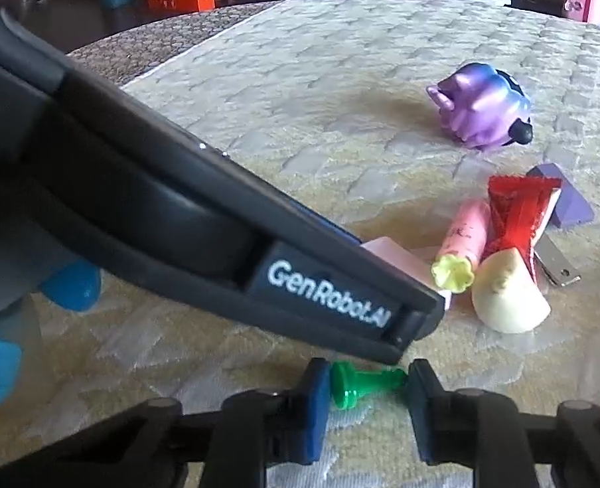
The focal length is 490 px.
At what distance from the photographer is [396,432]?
154mm

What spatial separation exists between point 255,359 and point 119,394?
56 mm

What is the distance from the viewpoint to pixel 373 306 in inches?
3.78

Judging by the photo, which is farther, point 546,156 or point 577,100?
point 577,100

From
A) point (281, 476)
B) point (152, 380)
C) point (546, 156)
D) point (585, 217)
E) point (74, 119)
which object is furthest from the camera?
point (546, 156)

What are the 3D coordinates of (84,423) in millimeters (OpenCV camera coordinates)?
(-85, 67, 168)

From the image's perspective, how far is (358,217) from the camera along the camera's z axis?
238 mm

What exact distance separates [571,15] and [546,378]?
1594 mm

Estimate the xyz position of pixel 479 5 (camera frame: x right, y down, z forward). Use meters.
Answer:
(0.194, -0.272, 0.485)

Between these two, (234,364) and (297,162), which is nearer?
(234,364)

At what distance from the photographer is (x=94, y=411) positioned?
17.2 cm

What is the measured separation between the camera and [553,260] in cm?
19.7

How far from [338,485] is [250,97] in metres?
0.28

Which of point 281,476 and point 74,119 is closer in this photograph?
point 74,119

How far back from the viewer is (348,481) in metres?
0.14

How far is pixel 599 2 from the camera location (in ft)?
4.03

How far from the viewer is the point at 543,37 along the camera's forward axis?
0.41m

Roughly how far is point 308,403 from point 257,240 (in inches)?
1.79

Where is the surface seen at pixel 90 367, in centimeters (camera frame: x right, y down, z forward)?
(-8.8, 5.0, 18.7)

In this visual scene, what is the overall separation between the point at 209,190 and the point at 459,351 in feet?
0.45

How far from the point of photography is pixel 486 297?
16.8cm

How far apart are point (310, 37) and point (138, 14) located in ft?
7.90

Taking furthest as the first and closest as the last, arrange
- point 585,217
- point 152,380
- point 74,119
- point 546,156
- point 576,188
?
point 546,156 → point 576,188 → point 585,217 → point 152,380 → point 74,119
